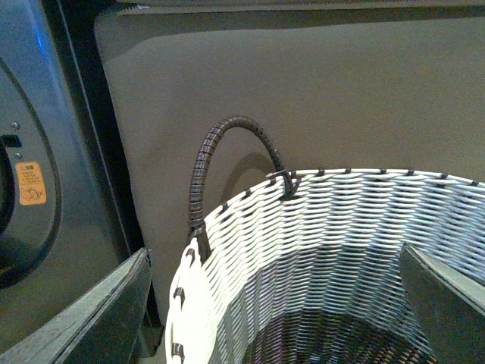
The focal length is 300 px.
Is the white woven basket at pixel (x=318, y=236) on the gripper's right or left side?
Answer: right
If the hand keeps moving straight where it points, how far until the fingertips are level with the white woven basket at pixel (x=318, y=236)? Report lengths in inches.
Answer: 9.2 inches
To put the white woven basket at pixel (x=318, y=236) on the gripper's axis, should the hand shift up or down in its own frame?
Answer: down
